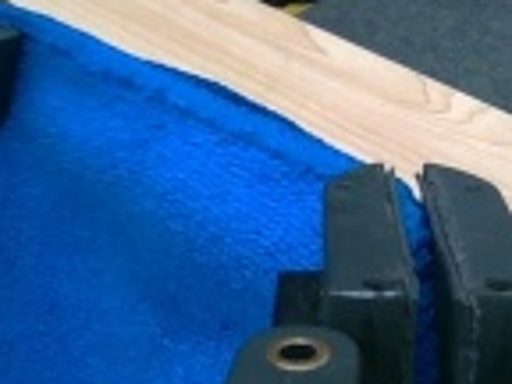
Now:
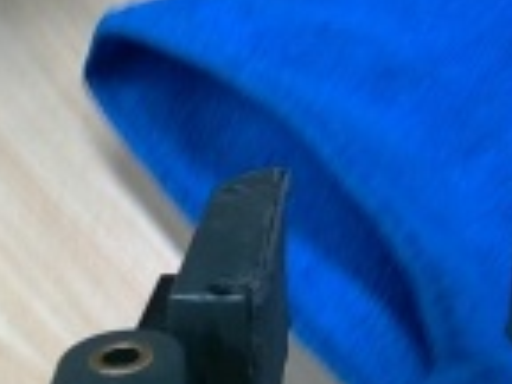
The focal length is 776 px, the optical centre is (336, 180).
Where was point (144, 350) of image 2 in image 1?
on the gripper
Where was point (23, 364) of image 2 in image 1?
out of view
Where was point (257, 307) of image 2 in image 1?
on the gripper
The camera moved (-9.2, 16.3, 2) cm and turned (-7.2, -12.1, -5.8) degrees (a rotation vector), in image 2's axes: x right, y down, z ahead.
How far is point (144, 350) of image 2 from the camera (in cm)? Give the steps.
Same point in image 1: it moves with the camera, so can't triangulate
Depth by eye: about 7.0 cm
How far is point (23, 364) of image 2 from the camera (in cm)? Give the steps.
Same point in image 1: out of view, so can't triangulate
Depth by eye: about 17.5 cm
